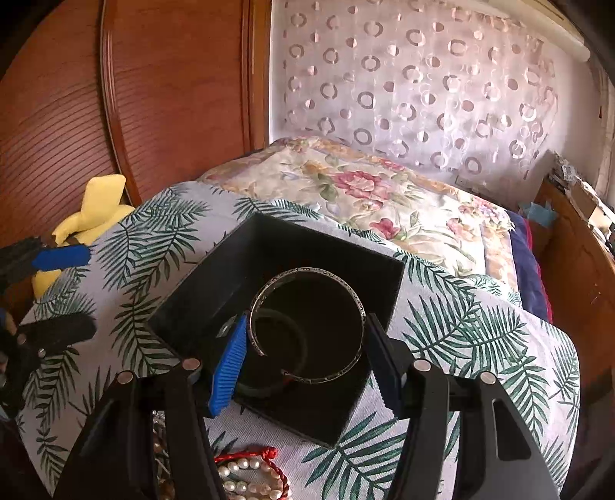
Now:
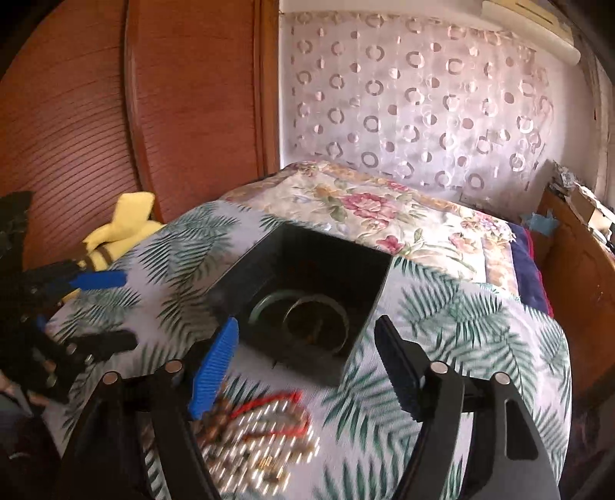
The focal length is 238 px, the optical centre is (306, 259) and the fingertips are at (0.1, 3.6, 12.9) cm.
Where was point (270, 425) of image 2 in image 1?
[240, 485]
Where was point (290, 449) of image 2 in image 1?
out of view
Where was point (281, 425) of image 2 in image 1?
[254, 486]
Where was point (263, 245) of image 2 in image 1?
[234, 239]
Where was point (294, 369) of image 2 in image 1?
[269, 417]
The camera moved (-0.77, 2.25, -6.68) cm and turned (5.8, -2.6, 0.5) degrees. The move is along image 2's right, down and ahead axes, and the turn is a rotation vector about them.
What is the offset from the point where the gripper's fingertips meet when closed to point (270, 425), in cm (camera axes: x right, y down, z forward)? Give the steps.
Same point in image 1: (240, 485)
Lens distortion: too large to triangulate
Depth by eye ≈ 14.1 cm
Right of the camera ≈ -2.6 cm
Down from the camera ≈ 12.1 cm
From the fingertips = (right, down, depth) - fingertips = (-2.6, 12.1, 14.1) - (0.1, 3.6, 12.9) = (-2.7, 8.5, 1.2) cm
Is that point where the fingertips would close? no
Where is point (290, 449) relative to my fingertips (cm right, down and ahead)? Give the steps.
Same point in image 1: out of view, so can't triangulate
Depth by eye ≈ 13.0 cm
Right of the camera ≈ -1.1 cm
Down from the camera ≈ 13.7 cm
From the fingertips = (right, down, depth) - fingertips = (-1.1, 13.7, 13.0) - (0.1, 3.6, 12.9) = (-1.2, 10.1, 0.1) cm
Is that point where the fingertips would close? no
